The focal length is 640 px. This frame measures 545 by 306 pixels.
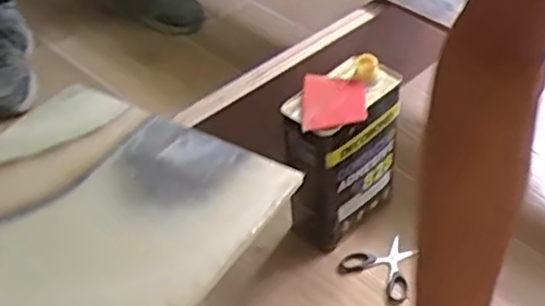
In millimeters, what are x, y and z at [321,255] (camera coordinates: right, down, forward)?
(75, 158, 988)

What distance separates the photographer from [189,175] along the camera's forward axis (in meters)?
0.82

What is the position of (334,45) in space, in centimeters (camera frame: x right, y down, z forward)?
(10.2, -17.3, 104.7)

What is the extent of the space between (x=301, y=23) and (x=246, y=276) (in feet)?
2.35

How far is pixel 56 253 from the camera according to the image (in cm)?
73.5

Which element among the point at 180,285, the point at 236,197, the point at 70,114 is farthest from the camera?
the point at 70,114

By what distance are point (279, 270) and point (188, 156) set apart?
0.24m

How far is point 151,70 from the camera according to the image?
1.53 meters

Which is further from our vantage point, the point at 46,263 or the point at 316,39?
the point at 316,39

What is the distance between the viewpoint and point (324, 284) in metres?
0.94

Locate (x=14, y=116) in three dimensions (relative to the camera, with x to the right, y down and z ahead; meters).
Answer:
(-0.428, -0.059, 1.195)

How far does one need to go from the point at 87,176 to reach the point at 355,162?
341 mm

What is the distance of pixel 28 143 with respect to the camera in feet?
2.82

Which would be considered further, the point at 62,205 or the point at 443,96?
the point at 62,205

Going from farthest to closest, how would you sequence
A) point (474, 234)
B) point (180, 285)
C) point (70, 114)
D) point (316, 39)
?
point (316, 39) > point (70, 114) > point (180, 285) > point (474, 234)

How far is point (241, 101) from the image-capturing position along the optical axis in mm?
950

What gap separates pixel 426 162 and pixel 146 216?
443mm

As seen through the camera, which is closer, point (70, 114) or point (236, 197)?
point (236, 197)

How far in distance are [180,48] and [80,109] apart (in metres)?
0.71

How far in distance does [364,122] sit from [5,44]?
0.69 m

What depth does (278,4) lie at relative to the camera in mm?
1475

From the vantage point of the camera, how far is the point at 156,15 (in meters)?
1.42

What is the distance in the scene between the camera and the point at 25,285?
27.53 inches
